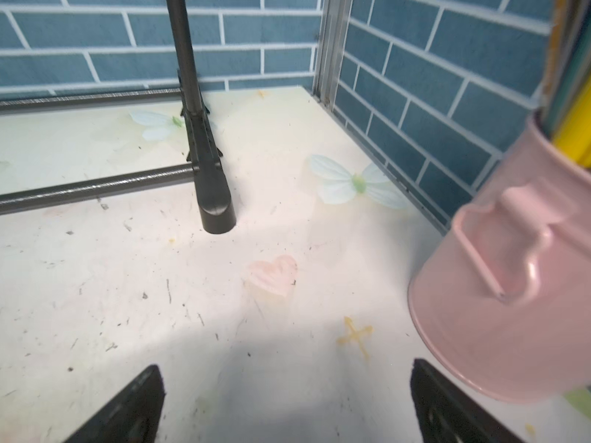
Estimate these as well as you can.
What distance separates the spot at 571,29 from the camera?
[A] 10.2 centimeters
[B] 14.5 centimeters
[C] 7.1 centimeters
A
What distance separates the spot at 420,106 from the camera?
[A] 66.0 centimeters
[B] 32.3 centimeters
B
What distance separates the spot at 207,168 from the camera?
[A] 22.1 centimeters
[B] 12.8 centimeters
A
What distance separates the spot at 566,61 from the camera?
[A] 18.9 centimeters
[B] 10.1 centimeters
B
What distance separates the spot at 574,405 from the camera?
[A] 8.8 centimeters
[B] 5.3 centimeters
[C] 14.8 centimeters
C
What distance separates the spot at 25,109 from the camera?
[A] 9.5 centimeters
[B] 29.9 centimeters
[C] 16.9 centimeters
B
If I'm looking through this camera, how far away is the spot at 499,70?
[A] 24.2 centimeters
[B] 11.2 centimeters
A
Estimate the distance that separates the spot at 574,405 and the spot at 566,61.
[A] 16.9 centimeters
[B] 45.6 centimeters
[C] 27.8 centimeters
A
